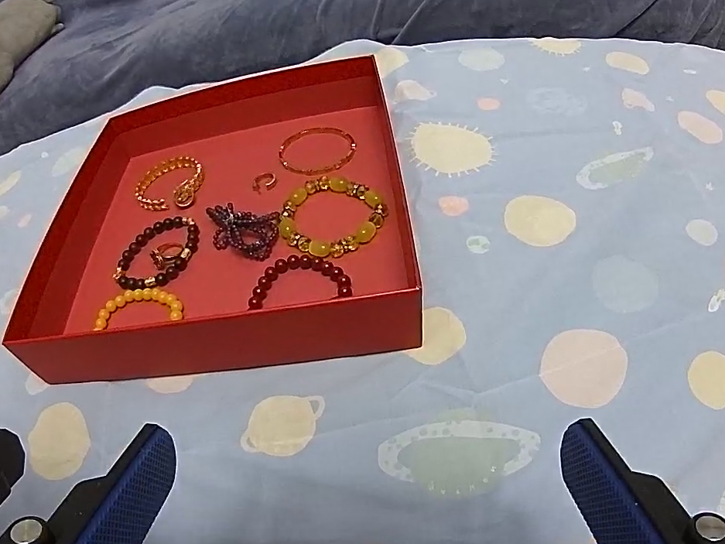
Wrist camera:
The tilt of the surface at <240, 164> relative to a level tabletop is 1°.
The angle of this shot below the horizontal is 50°.
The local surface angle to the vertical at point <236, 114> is 5°.
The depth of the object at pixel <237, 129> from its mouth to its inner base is 47 millimeters.
